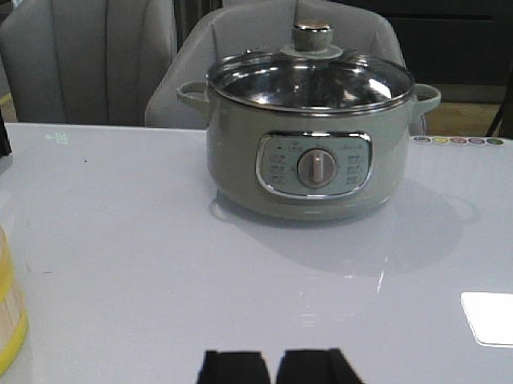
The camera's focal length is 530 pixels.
Quick check: the grey electric pot at <308, 119> wider than 57 centimetres? Yes or no? no
From this vantage point, how far off is the grey electric pot at <308, 119> in cm? Say it as you would aloud. fifty-three centimetres
